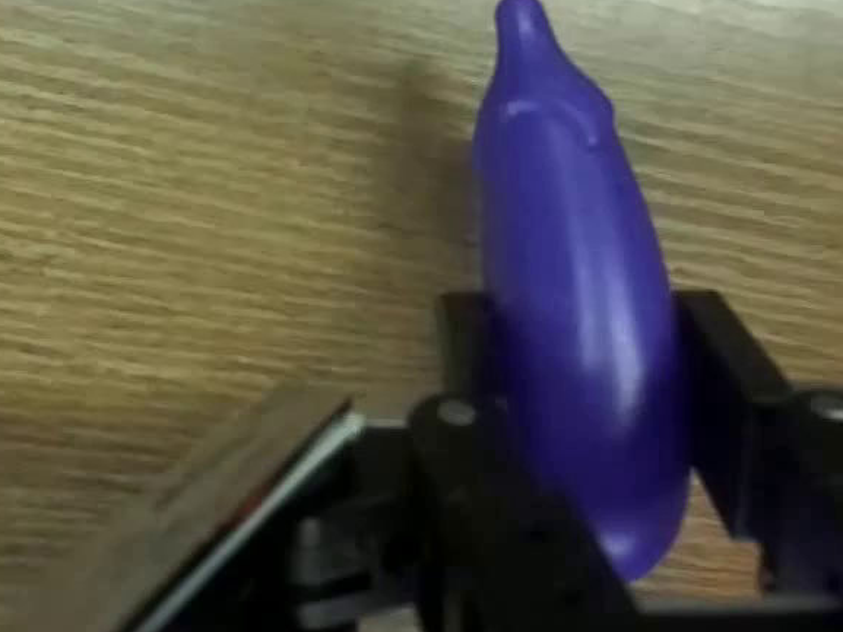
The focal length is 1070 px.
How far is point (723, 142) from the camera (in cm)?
22.2
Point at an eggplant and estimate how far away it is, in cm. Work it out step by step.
Location: (577, 267)
Edge pixels: (491, 302), (665, 268)
Size in pixels = √((665 - 491)² + (302 - 268)²) = 177 px
Real size ≈ 2.6 cm
Depth = focal length · real size / size in pixels = 1070 · 2.6 / 177 = 15.7 cm
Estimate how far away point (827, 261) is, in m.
0.230
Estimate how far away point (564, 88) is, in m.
0.169
